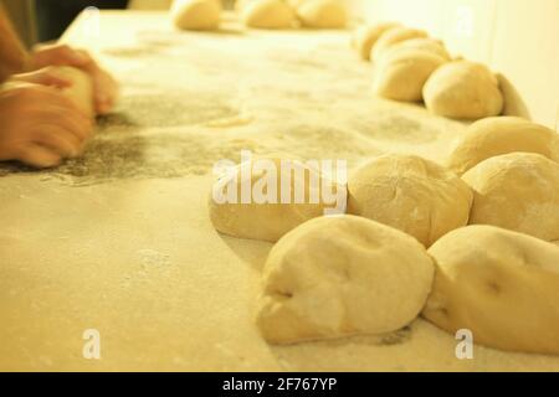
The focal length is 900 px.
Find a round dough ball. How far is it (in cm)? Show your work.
Pixel: (342, 281)
Endpoints: (261, 299), (432, 263)
Size in pixels = sqrt((432 - 261)**2 + (299 - 263)**2) = 175 px
True size ~ 12.5 cm
Distance = focal length * true size / size in pixels = 900 * 12.5 / 175 = 64.3 cm
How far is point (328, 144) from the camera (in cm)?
94.5
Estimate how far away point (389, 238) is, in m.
0.67
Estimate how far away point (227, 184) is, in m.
0.76
